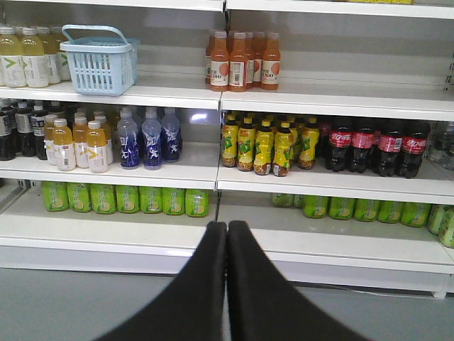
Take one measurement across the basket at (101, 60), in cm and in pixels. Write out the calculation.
True span ≈ 24.2 cm
Endpoints: (67, 59), (137, 62)
Apparent span = √((137 − 67)² + (62 − 59)²) = 70 px
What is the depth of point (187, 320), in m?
0.064
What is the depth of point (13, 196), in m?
1.583
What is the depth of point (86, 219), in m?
1.440
